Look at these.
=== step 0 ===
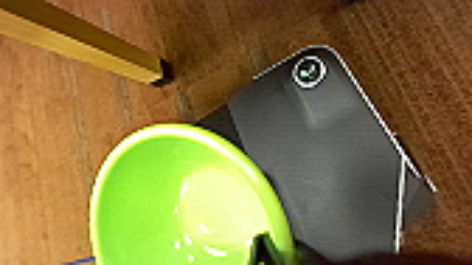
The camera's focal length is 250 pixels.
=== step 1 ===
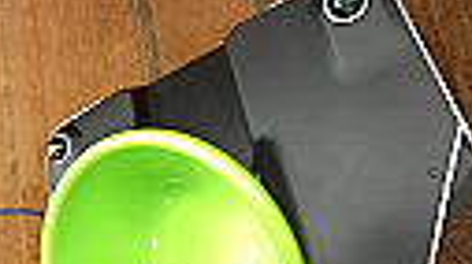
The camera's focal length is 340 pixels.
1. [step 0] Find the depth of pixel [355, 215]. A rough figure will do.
40 cm
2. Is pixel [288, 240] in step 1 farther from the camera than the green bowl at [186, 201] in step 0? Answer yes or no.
no
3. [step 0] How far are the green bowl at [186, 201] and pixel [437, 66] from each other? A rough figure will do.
71 cm
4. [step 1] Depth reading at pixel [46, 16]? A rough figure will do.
110 cm
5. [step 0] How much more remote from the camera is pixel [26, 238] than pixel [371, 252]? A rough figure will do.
95 cm
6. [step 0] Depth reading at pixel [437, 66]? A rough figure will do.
61 cm
